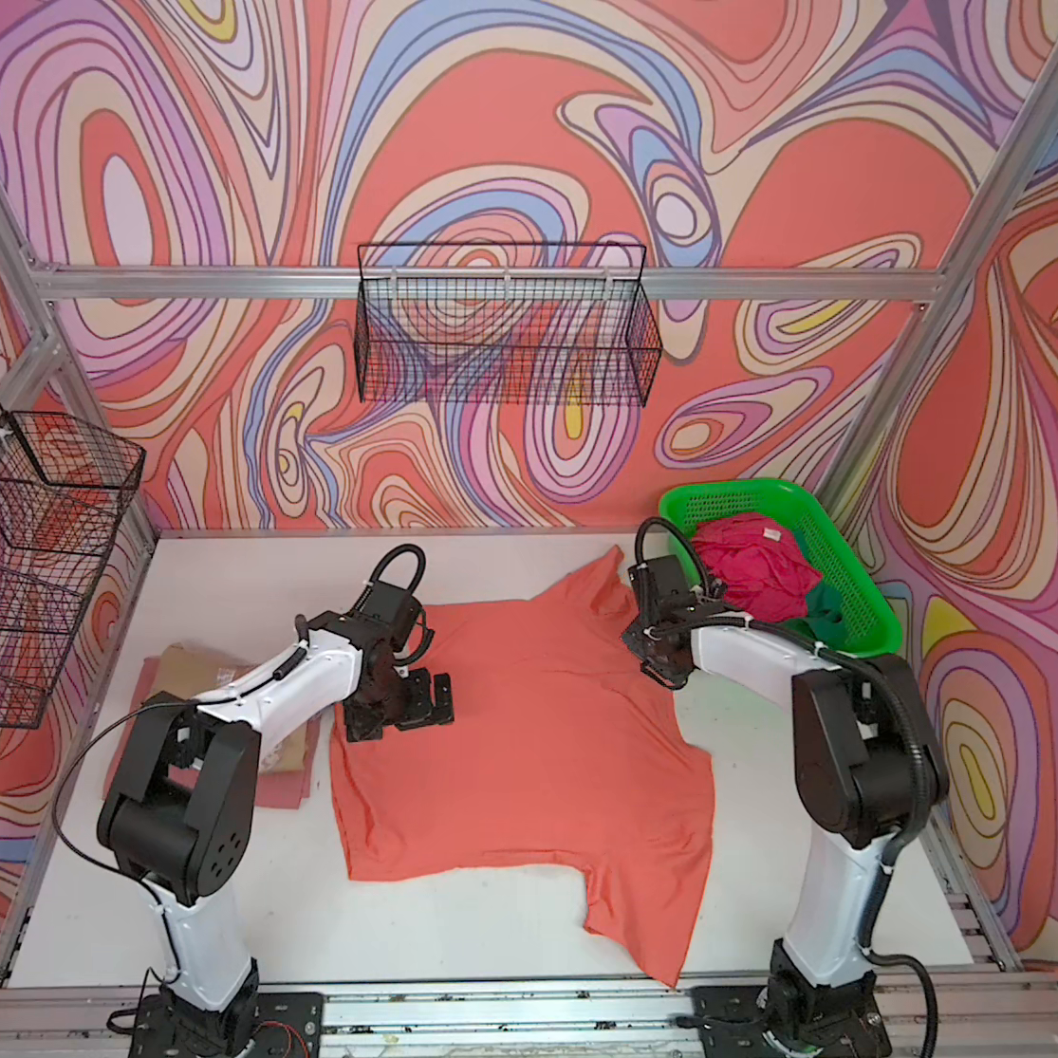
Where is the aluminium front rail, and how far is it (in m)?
(936, 1024), 0.706 m
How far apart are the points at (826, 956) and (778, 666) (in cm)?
26.5
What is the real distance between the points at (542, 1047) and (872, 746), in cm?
46.9
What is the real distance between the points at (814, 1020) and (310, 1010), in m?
0.509
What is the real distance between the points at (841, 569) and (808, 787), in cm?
64.5
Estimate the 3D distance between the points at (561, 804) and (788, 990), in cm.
31.9
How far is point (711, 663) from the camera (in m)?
0.719
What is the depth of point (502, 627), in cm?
109.9
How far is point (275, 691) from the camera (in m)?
0.565
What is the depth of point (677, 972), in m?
0.783
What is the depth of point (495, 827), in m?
0.885
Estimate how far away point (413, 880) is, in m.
0.862
